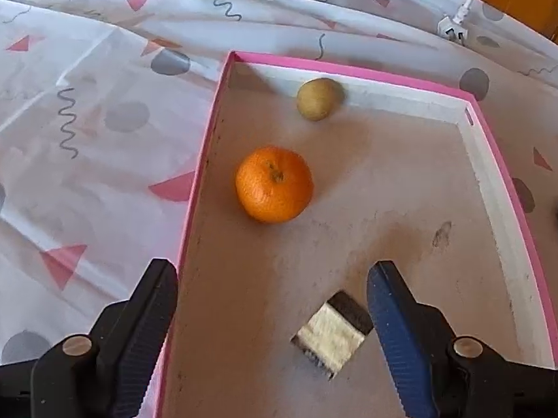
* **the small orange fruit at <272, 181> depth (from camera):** 19.8 centimeters.
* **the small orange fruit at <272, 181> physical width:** 3.9 centimeters.
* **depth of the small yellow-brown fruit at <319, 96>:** 26.4 centimeters.
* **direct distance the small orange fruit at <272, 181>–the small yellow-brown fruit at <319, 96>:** 9.0 centimeters.
